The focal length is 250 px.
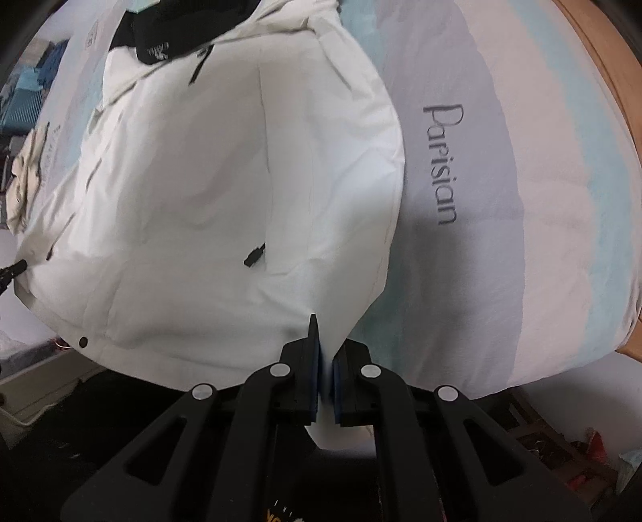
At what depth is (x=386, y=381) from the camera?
0.075 metres

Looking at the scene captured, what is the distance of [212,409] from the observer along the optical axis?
0.063 metres

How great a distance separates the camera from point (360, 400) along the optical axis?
72 mm

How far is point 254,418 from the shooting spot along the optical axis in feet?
0.192

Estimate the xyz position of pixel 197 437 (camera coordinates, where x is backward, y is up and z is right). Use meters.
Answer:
(-0.050, -0.048, -0.035)

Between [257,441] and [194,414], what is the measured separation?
23 mm

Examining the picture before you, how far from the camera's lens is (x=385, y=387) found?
0.072 metres

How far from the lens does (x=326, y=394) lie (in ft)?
0.305

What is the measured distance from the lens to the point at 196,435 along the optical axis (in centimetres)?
5.0

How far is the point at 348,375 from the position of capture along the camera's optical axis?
83 mm

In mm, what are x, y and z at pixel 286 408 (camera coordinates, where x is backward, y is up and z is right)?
(-68, -45, -12)

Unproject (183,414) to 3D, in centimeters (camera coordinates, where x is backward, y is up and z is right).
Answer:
(-5.7, -4.6, -4.3)

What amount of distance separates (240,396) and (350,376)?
0.126 feet

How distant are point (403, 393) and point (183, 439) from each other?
0.220 feet

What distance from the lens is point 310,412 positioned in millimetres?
68
